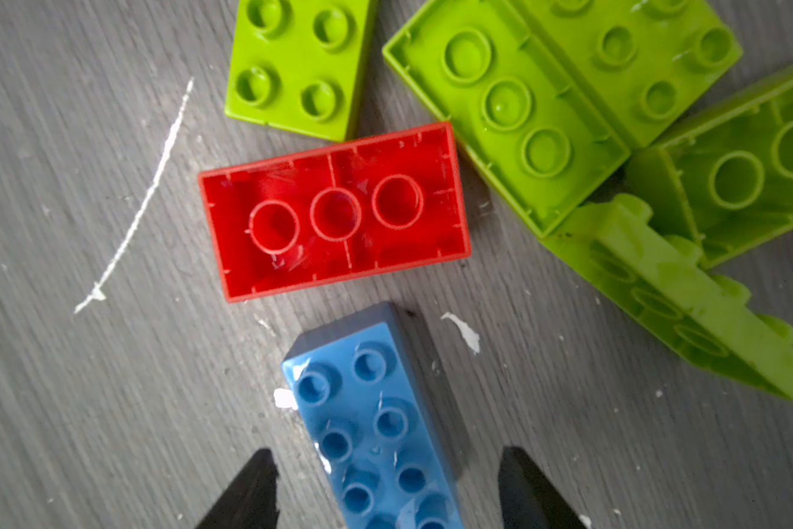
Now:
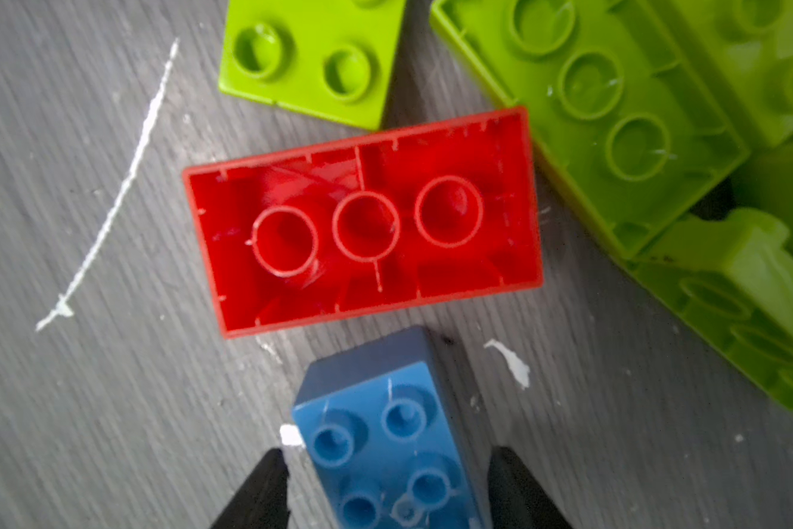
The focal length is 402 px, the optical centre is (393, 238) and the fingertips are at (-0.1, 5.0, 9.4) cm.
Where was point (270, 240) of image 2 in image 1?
[263, 227]
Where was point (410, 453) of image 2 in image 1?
[375, 396]
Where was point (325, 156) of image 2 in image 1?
[304, 162]
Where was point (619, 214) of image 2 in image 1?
[536, 203]
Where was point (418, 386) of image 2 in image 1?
[380, 342]
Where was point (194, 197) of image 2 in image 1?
[205, 194]
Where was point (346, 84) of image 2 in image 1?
[318, 108]
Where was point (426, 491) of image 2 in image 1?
[389, 426]
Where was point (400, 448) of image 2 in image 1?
[367, 390]
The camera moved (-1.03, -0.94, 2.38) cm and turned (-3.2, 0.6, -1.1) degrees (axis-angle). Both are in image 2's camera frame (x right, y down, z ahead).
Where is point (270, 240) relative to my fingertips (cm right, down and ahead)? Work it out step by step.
In image 1: (263, 227)
Lens distortion: small
Corrected for the turn = (263, 227) rotated by (3.2, -0.6, 1.1) degrees = (258, 202)
Parallax in y = 202 − 240 = -38 px
Pixels from centre = 202 − 238 = -36 px
Depth = (focal length × move down − pixels from centre × move ahead) / parallax = (402 × (-0.94) − (-36) × 2.38) / (-38) = (-377.88 − (-85.68)) / (-38) = -292.2 / (-38) = 7.7 cm
Right of the camera = (x − centre x) × depth / focal length = (270 − 393) × 7.7 / 402 = -2.4 cm
Down from the camera = (y − centre y) × depth / focal length = (240 − 238) × 7.7 / 402 = 0.0 cm
From the fingertips = (right, down, depth) − fingertips = (-2.4, 0.0, 7.7) − (-0.1, 5.0, 9.4) = (-2.3, -5.0, -1.7) cm
Would the fingertips close on that exact spot? no
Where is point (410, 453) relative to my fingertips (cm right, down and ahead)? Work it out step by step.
In image 1: (375, 396)
Lens distortion: small
Corrected for the turn = (375, 396) rotated by (3.2, -0.6, 1.1) degrees = (368, 370)
Parallax in y = 370 − 453 = -83 px
Pixels from centre = 370 − 238 = 132 px
Depth = (focal length × move down − pixels from centre × move ahead) / parallax = (402 × (-0.94) − 132 × 2.38) / (-83) = (-377.88 − 314.16) / (-83) = -692.04 / (-83) = 8.3 cm
Right of the camera ≈ 0.4 cm
Down from the camera ≈ 4.2 cm
From the fingertips = (right, down, depth) − fingertips = (0.4, 4.2, 8.3) − (-0.1, 5.0, 9.4) = (0.5, -0.8, -1.1) cm
Would the fingertips close on that exact spot? maybe
